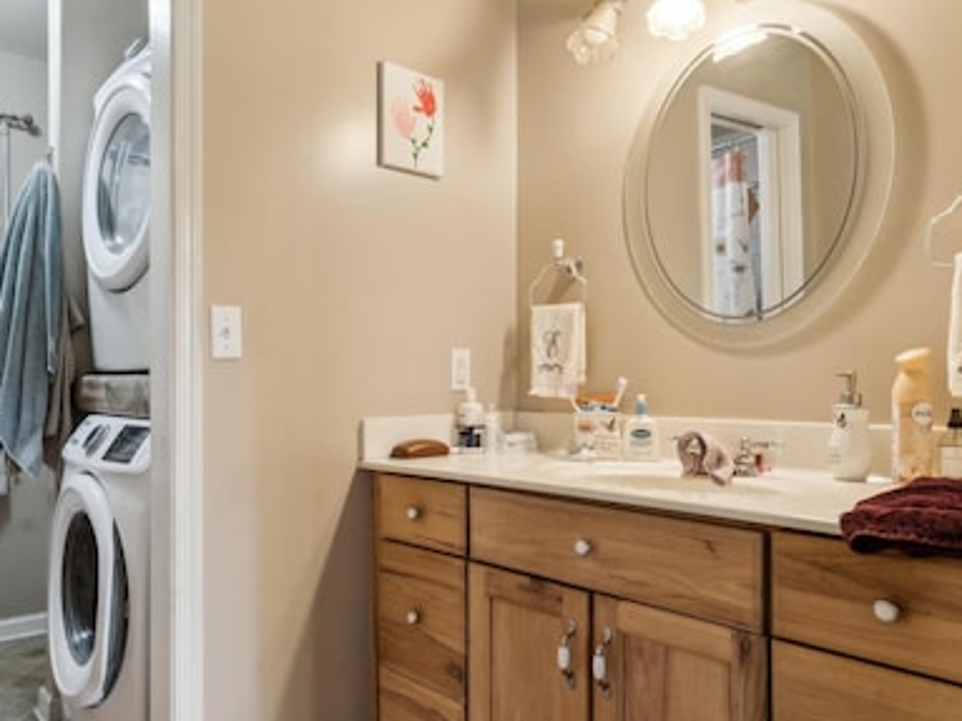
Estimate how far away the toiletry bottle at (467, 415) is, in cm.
188.5
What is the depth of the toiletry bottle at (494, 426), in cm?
194.7
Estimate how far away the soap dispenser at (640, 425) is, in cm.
169.1
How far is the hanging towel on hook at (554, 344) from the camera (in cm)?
190.0
